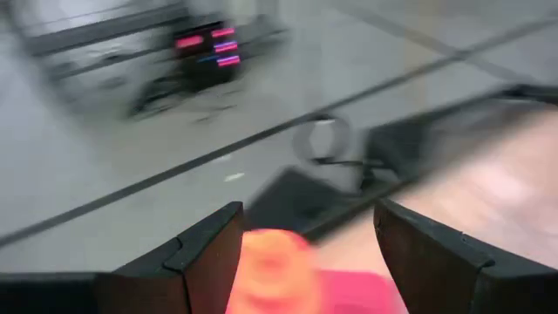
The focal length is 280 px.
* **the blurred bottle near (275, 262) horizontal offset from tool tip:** Left: 0.6 inches.
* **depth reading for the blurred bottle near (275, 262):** 6.7 inches.
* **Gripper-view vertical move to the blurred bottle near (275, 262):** Down.
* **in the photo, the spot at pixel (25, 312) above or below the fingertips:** Below.
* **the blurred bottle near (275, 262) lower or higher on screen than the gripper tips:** Lower.
